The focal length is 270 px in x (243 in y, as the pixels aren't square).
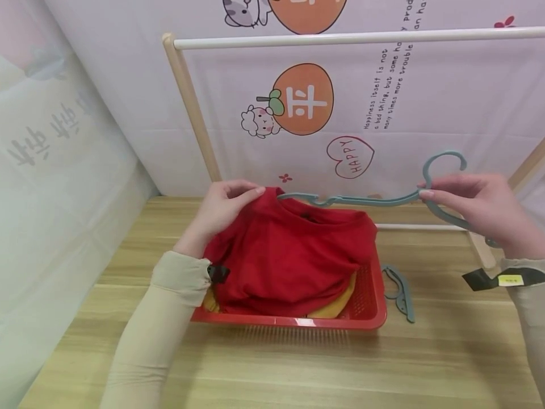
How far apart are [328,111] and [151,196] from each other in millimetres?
585

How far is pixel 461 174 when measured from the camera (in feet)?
1.153

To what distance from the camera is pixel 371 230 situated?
0.462m

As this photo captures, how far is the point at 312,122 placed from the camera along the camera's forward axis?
0.580 metres

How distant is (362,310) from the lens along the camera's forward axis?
1.554 feet

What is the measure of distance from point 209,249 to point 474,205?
17.60 inches

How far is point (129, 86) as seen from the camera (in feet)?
2.042

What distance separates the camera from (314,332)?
19.63 inches

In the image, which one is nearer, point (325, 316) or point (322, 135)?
point (325, 316)

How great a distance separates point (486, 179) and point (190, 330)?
0.558m

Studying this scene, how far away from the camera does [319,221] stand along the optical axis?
0.469 metres

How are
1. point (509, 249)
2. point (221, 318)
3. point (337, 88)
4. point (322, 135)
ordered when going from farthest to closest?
1. point (322, 135)
2. point (337, 88)
3. point (221, 318)
4. point (509, 249)

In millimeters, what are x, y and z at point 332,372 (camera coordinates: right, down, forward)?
(100, 310, 445)

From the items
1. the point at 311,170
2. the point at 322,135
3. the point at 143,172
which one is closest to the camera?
the point at 322,135

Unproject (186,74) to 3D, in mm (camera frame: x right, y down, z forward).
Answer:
(-130, -218, 414)

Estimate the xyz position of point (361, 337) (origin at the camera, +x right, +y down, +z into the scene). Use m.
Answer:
(0.162, 0.270, 0.486)

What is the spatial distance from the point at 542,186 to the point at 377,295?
23.43 inches

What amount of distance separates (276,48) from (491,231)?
0.455 meters

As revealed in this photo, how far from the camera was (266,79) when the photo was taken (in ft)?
1.692

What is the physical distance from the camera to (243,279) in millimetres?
473

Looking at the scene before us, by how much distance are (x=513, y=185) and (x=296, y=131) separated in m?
0.437

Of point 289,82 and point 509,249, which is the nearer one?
point 509,249

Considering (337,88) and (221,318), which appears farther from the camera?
(337,88)
